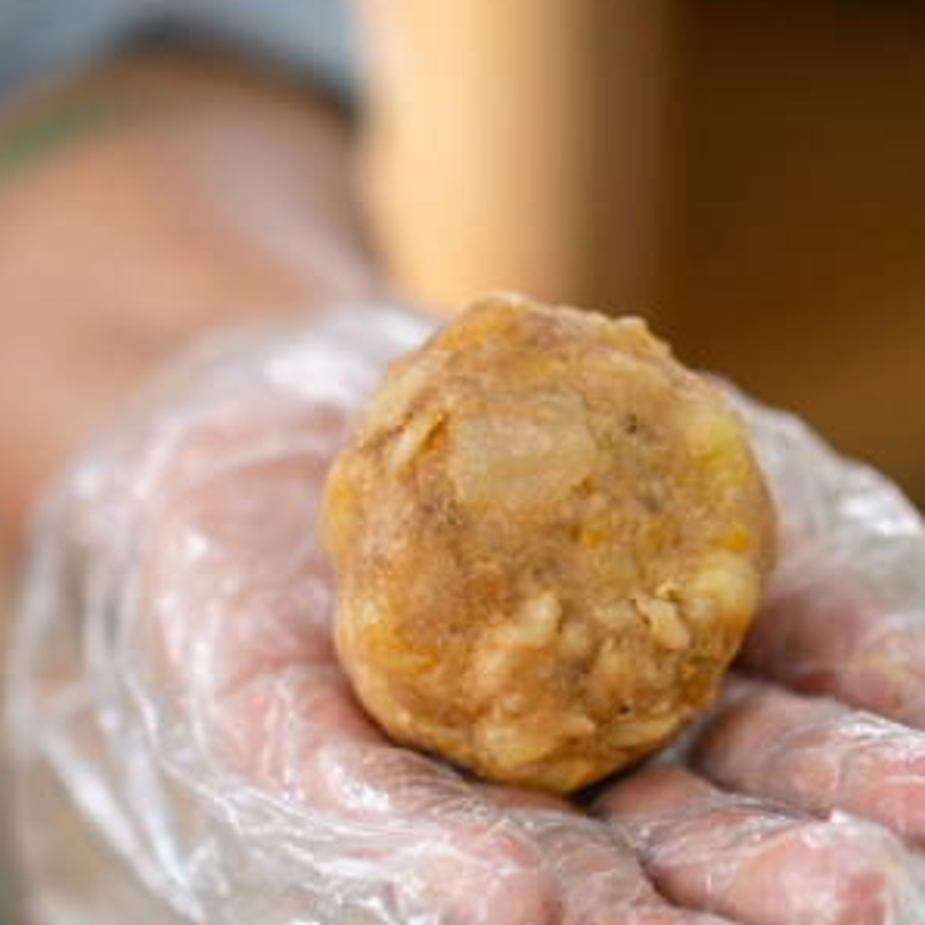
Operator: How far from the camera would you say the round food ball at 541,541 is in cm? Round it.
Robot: 31 centimeters
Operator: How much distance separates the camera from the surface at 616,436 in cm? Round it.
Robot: 31 centimeters
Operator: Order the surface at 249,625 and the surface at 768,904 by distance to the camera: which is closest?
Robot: the surface at 768,904
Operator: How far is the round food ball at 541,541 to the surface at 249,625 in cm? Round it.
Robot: 4 centimeters
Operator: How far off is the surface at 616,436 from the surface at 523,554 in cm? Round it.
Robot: 2 centimeters
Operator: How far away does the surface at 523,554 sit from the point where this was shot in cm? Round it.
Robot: 31 centimeters
